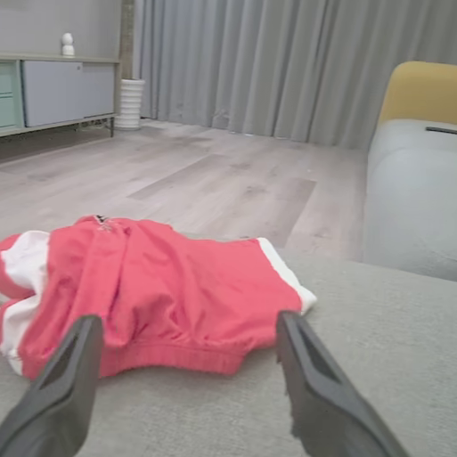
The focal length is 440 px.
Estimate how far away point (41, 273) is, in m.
0.324
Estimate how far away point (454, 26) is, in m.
3.081
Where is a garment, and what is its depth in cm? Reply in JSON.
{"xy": [152, 291], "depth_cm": 31.5}
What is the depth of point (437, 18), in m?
3.094
